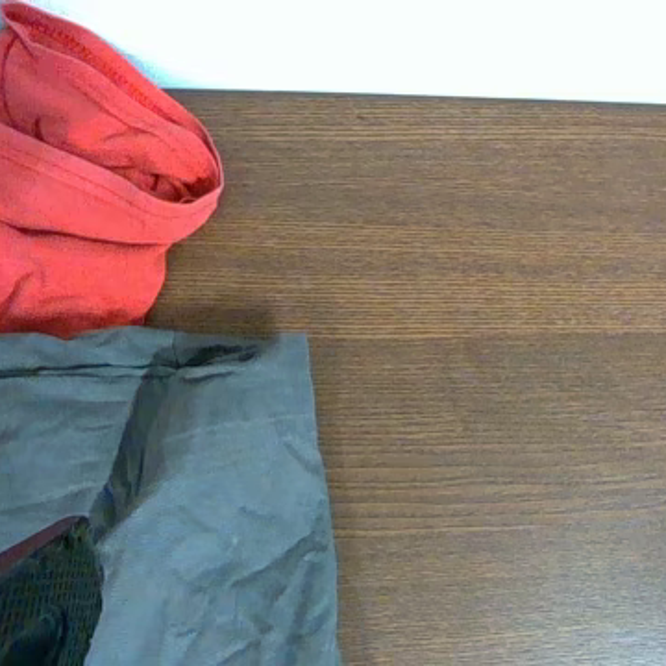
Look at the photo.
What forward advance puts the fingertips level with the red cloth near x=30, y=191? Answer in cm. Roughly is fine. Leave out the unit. 22
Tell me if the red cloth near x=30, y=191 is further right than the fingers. nope
